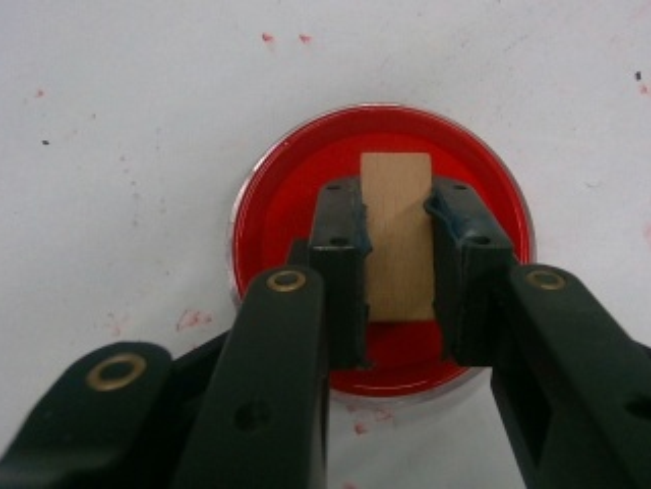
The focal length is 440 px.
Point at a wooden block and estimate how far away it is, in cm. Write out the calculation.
Location: (395, 172)
Edge pixels: (395, 153), (399, 320)
Size in pixels = sqrt((399 - 395)**2 + (320 - 153)**2) = 167 px
Physical size ~ 3.9 cm
Distance from the camera = focal length * physical size / size in pixels = 440 * 3.9 / 167 = 10.3 cm
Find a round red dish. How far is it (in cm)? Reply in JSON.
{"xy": [314, 157], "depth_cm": 11.9}
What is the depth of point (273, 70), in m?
0.138
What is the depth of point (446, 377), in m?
0.106
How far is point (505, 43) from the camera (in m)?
0.142
